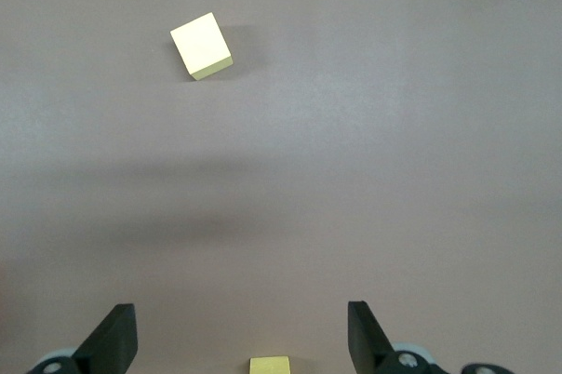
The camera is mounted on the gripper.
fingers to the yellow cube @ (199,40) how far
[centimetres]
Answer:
Around 39.5 centimetres, I'd say.
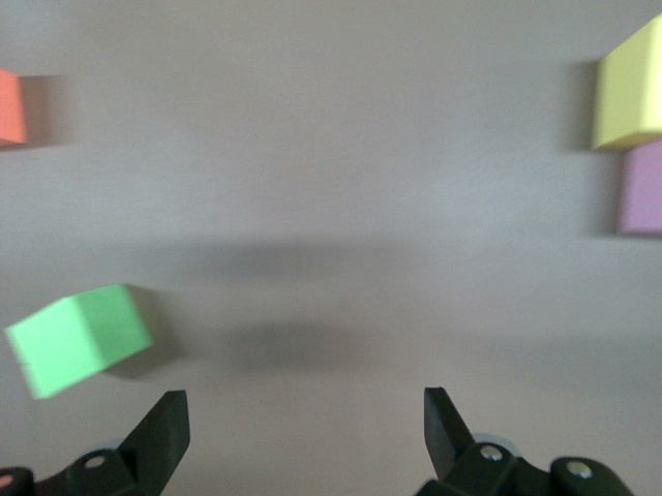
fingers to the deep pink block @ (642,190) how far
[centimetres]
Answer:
Around 27.9 centimetres, I'd say.
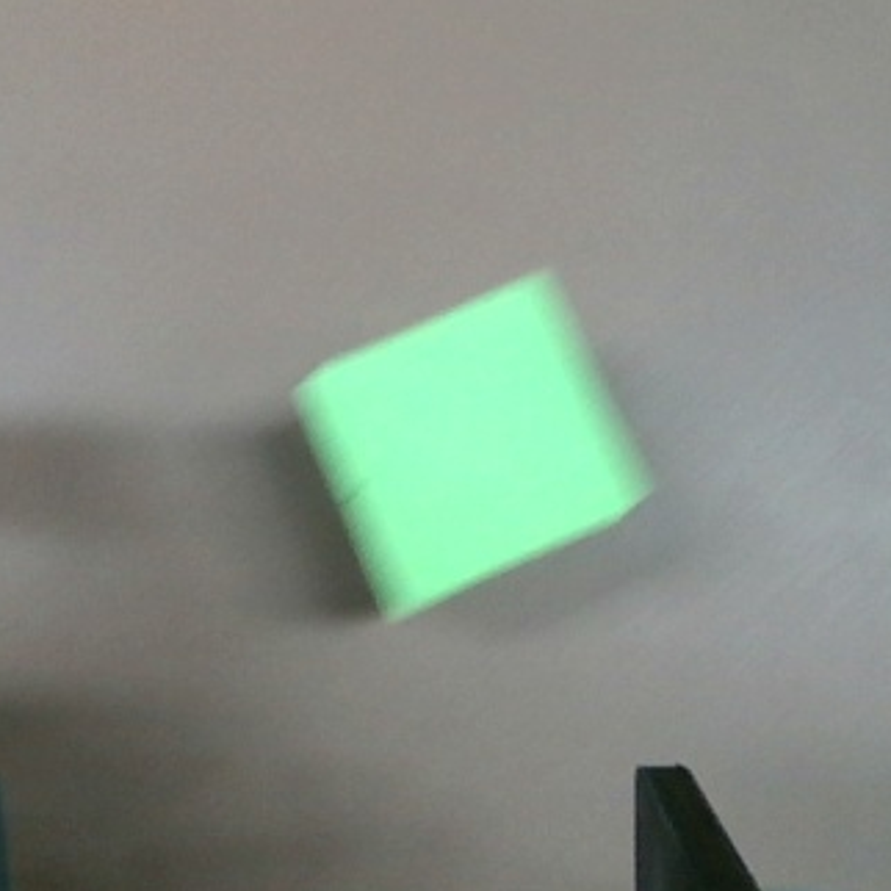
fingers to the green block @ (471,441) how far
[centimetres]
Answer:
Around 10.2 centimetres, I'd say.
